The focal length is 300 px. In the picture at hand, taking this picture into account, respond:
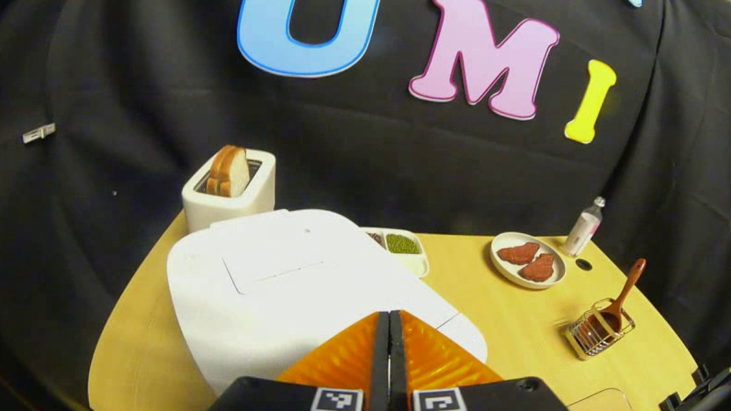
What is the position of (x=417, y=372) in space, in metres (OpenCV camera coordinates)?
(0.018, 0.071, 0.091)

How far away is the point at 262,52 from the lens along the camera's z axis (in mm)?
461

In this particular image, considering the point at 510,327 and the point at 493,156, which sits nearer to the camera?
the point at 510,327

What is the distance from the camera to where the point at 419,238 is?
670mm

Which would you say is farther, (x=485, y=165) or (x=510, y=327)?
(x=485, y=165)

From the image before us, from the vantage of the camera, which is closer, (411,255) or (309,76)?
(309,76)

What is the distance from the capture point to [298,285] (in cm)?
22.9

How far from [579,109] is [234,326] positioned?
35.31 inches

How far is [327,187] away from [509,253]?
0.454m

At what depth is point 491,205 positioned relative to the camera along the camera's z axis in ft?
2.445

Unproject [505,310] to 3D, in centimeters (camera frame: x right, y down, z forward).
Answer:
(25.3, 22.8, 46.9)

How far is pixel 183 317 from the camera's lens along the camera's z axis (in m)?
0.173

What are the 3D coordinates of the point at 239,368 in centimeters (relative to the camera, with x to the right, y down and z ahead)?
(-8.7, 12.8, 15.8)

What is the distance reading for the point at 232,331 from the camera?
0.585ft

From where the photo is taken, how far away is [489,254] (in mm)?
635

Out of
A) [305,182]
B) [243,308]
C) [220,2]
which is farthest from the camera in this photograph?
[305,182]

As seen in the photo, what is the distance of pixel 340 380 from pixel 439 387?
0.034 m

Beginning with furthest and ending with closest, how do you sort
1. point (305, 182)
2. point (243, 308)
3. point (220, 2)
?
point (305, 182)
point (220, 2)
point (243, 308)

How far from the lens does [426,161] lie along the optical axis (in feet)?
2.142

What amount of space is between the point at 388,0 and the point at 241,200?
0.495 meters

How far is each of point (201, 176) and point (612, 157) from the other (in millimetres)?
1144

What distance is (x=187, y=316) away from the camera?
0.176 metres

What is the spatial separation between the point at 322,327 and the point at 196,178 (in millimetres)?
349
